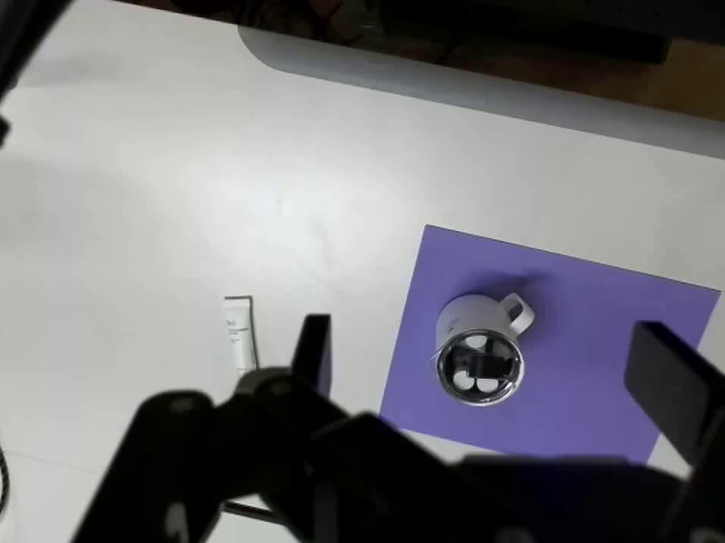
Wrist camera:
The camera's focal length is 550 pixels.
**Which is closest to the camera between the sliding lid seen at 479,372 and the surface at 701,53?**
The sliding lid seen at 479,372.

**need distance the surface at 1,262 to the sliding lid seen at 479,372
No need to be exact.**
0.58 meters.

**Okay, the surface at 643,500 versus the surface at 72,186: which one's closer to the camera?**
The surface at 643,500.

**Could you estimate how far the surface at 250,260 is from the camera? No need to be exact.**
0.64 meters.

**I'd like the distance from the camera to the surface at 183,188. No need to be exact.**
0.62 meters.

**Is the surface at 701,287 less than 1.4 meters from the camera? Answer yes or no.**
Yes.

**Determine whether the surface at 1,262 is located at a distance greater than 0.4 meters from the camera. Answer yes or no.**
Yes.

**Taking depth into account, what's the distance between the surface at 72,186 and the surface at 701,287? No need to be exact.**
0.70 meters.

